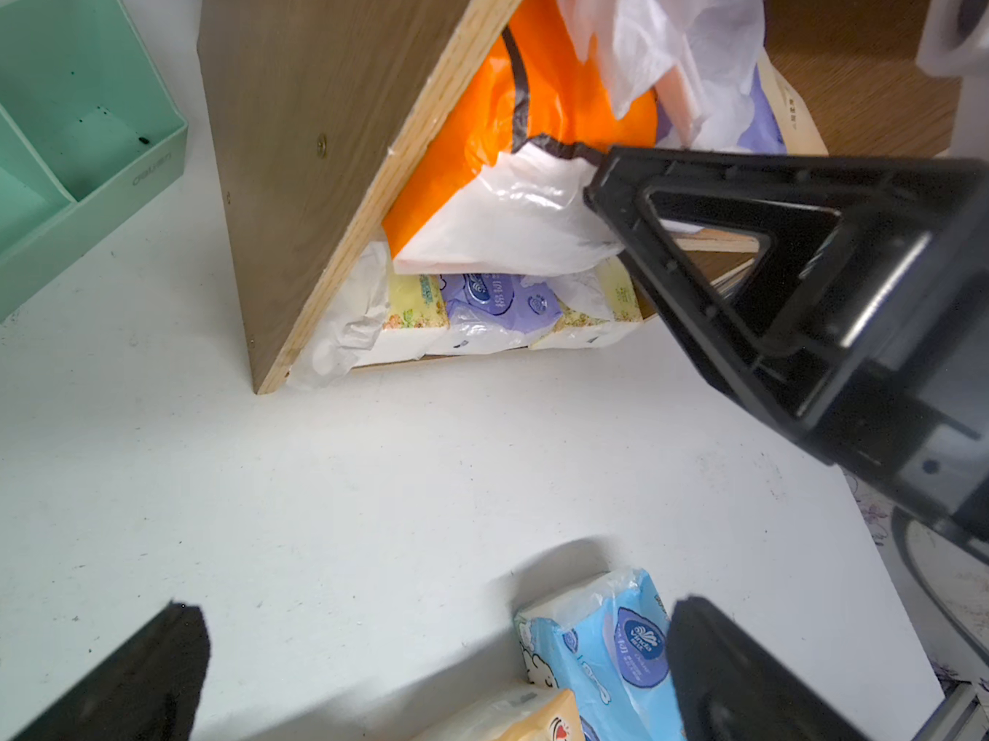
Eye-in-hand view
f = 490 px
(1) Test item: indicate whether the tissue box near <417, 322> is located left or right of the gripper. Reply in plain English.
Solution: Horizontally, the tissue box near <417, 322> is offset from the gripper to the left.
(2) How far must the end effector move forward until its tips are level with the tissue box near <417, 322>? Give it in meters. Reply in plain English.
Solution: In the pointing direction, the distance still to close between the jaws and the tissue box near <417, 322> is 0.199 meters.
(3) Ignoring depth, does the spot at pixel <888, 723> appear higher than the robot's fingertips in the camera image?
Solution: No.
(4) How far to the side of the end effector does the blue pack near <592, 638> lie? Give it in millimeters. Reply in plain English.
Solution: The left-right offset of the blue pack near <592, 638> with respect to the end effector is 96 millimeters to the right.
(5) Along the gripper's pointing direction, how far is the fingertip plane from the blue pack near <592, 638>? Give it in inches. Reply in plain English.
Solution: The approach depth from the fingertips to the blue pack near <592, 638> is about 5.3 inches.
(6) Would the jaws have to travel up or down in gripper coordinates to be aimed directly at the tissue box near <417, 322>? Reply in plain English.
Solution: In the gripper frame, pointing straight at the tissue box near <417, 322> requires the gripper to move down.
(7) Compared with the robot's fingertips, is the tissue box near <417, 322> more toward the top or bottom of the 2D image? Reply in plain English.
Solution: The tissue box near <417, 322> is nearer the top of the 2D image than the robot's fingertips.
